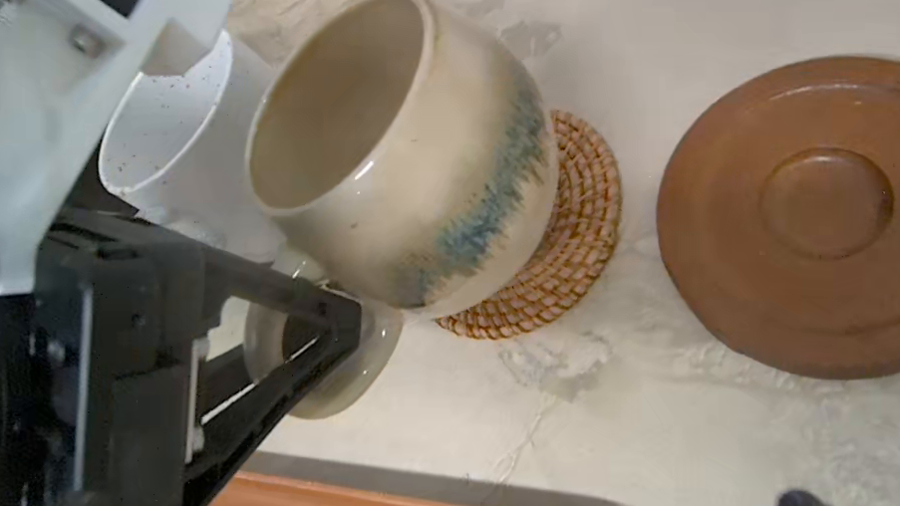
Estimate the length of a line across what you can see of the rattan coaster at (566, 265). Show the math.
Physical span ≈ 9.1 cm
Opposite edges: (497, 337), (605, 142)
Apparent span = √((605 − 497)² + (337 − 142)²) = 223 px
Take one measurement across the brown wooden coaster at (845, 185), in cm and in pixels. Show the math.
Physical span ≈ 10.8 cm
Opposite edges: (843, 57), (843, 378)
Apparent span = 378 − 57 = 321 px
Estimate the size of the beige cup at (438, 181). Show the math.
Physical span ≈ 11.0 cm
Opposite edges: (296, 53), (526, 260)
Apparent span = √((526 − 296)² + (260 − 53)²) = 309 px
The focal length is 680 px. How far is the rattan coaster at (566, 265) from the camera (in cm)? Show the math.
Distance from the camera = focal length × physical span ÷ apparent span = 680 × 9.1 ÷ 223 = 27.7 cm
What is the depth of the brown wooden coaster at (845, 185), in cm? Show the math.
Distance from the camera = focal length × physical span ÷ apparent span = 680 × 10.8 ÷ 321 = 22.9 cm
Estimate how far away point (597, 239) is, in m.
0.274
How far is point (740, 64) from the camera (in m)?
0.282
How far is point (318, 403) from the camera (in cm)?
21.3
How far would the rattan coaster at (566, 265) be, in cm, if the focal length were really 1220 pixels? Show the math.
Distance from the camera = focal length × physical span ÷ apparent span = 1220 × 9.1 ÷ 223 = 49.8 cm
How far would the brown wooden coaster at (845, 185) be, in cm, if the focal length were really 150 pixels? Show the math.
Distance from the camera = focal length × physical span ÷ apparent span = 150 × 10.8 ÷ 321 = 5.0 cm
